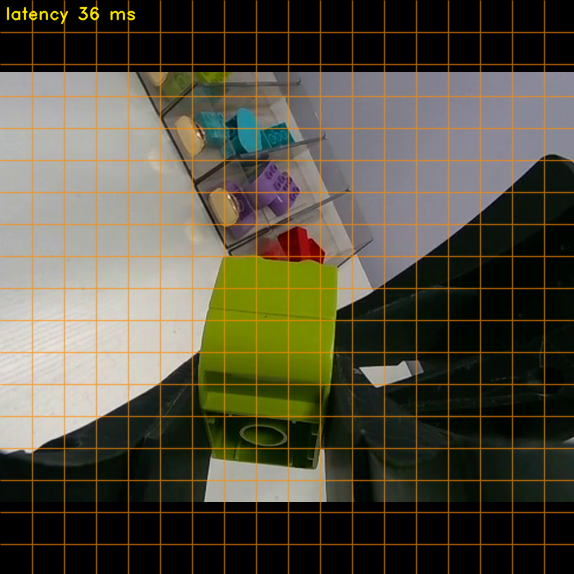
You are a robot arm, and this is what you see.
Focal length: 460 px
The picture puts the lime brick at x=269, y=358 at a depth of 10.6 centimeters.
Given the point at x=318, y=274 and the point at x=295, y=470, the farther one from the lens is the point at x=295, y=470.
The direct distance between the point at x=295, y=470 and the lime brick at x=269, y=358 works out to 41.3 centimeters.
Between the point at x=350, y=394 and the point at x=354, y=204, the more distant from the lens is the point at x=354, y=204.
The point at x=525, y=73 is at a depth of 59.5 centimeters.
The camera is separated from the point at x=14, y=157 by 35.3 centimeters.
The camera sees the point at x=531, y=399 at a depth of 13.3 centimeters.
